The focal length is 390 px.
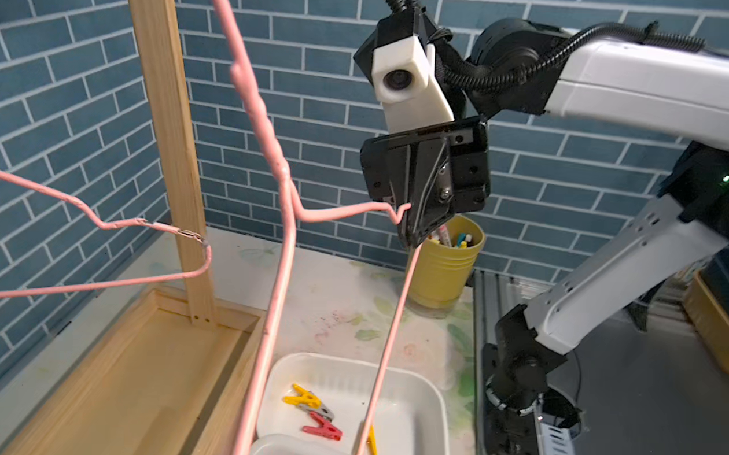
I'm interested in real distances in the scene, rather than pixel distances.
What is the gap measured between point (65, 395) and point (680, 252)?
29.58 inches

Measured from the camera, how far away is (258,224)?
3.215ft

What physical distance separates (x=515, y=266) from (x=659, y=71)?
1.919 ft

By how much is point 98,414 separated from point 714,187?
0.750 metres

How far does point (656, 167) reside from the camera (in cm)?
76.3

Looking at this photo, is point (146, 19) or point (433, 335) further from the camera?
point (433, 335)

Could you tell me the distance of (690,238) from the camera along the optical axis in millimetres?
445

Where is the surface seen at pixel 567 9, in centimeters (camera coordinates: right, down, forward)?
(28.6, -29.1, 67.0)

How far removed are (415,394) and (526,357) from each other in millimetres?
160

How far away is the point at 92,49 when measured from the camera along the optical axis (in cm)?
63.1

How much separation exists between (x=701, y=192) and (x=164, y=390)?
672 mm

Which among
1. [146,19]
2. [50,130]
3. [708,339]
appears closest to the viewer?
[146,19]

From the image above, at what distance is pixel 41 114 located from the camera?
547 millimetres

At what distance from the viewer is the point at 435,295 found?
2.474ft

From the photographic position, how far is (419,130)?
1.084 ft

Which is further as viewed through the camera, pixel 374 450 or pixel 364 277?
pixel 364 277

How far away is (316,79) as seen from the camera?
77.9cm

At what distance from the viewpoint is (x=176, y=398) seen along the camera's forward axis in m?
0.520

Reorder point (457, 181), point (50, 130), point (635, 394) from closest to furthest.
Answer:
point (457, 181) < point (50, 130) < point (635, 394)

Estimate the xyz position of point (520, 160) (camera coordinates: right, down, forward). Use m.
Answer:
(0.276, -0.107, 0.792)

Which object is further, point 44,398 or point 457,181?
point 44,398

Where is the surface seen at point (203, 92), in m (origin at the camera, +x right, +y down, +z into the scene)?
(-0.351, -0.267, 0.828)

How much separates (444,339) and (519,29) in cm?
49.5
